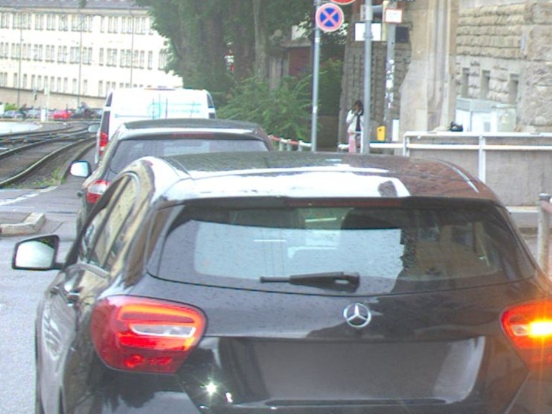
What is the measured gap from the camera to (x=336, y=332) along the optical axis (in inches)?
296

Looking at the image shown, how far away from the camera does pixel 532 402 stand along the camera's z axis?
25.2 feet

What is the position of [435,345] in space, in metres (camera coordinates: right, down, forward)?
(0.47, 0.41, 7.50)

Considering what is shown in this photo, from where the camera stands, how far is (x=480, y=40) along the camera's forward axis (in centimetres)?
4787

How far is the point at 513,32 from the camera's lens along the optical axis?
43.1 meters

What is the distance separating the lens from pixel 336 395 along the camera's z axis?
7.54 metres

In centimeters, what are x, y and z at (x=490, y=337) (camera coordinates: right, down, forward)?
(64, 39, 757)

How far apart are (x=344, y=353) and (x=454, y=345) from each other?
1.08 feet

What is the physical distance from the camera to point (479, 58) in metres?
48.0

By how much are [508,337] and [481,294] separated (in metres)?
0.17

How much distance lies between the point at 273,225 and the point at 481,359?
0.75 metres

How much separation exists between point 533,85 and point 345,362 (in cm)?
3343

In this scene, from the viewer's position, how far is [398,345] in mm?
7520

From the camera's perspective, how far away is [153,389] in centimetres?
756

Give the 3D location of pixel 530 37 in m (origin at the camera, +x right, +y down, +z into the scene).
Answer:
(4.12, -2.72, 40.61)

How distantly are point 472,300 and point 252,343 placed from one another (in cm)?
67

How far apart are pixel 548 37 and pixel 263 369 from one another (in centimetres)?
3083

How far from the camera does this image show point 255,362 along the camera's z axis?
7.54 metres
